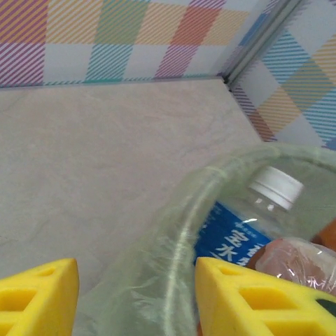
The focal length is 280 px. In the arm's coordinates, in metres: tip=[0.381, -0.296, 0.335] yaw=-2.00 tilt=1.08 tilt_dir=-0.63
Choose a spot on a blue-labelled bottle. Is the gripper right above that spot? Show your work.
Blue-labelled bottle: at (238, 235)
Where the gripper would land: (48, 329)
Gap right in the picture ≈ 0.089 m
Gap up in the picture ≈ 0.041 m
Picture right, in the arm's axes = (cos(yaw), sin(yaw)) = (cos(-2.00), sin(-2.00)) = (-0.416, -0.909)
Picture up, in the arm's axes = (-sin(yaw), cos(yaw)) = (0.909, -0.416)
Move = gap right × picture right + gap up × picture up = 0.089 × (-0.416, -0.909) + 0.041 × (0.909, -0.416) = (0.000, -0.098) m
Target = tip + move = (0.381, -0.296) + (0.000, -0.098) = (0.381, -0.394) m
Length of the move = √(0.000² + (-0.098)²) = 0.098 m
Lined up (within 0.02 m)? 0.098 ≥ 0.02, so no
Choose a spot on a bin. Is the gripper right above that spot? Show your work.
Bin: at (189, 210)
Where the gripper would land: (48, 329)
Gap right in the picture ≈ 0.042 m
Gap up in the picture ≈ 0.042 m
Picture right, in the arm's axes = (cos(yaw), sin(yaw)) = (cos(-2.00), sin(-2.00)) = (-0.416, -0.909)
Picture up, in the arm's axes = (-sin(yaw), cos(yaw)) = (0.909, -0.416)
Move = gap right × picture right + gap up × picture up = 0.042 × (-0.416, -0.909) + 0.042 × (0.909, -0.416) = (0.021, -0.056) m
Target = tip + move = (0.381, -0.296) + (0.021, -0.056) = (0.402, -0.352) m
Length of the move = √(0.021² + (-0.056)²) = 0.060 m
Lined up (within 0.02 m)? 0.060 ≥ 0.02, so no
